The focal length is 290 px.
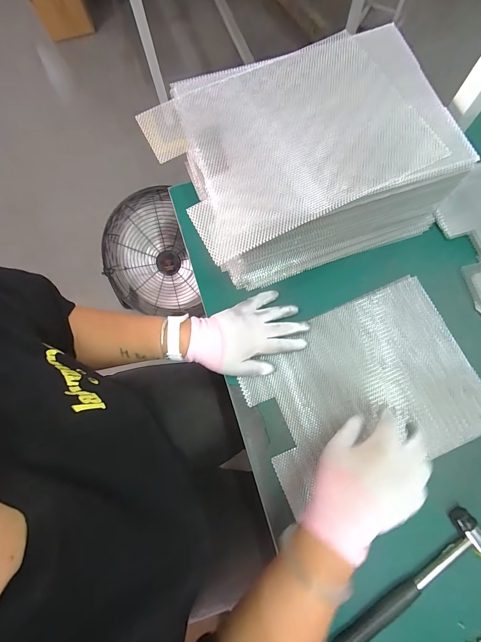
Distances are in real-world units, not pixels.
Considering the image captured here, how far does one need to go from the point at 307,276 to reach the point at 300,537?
355 mm

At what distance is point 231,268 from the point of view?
1.435ft

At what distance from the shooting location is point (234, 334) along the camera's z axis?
43.6 cm

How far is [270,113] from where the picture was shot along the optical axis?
0.39 meters

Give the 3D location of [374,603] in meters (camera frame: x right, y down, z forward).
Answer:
(0.167, 0.352, 0.352)

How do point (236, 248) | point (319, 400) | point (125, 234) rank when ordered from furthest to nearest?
point (125, 234)
point (319, 400)
point (236, 248)

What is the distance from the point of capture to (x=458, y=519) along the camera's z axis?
360mm

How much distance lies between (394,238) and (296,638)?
526 mm

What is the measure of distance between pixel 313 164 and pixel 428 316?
285mm

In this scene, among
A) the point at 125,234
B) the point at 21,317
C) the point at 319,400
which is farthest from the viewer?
the point at 125,234

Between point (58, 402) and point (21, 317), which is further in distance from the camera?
point (21, 317)

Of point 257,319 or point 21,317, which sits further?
point 257,319

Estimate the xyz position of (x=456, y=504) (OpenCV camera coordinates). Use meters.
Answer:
(0.290, 0.246, 0.382)

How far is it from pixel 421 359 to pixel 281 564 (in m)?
0.33

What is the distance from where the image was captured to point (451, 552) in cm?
35.6

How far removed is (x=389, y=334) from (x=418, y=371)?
0.07 m

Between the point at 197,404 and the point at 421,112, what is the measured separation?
56.5 cm

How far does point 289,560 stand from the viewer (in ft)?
0.94

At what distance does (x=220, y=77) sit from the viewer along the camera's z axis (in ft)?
1.36

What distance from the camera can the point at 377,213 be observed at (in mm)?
407

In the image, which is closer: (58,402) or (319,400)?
(58,402)

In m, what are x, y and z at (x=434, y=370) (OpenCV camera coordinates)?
(0.287, 0.074, 0.429)

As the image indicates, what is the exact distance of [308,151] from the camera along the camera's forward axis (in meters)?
0.38
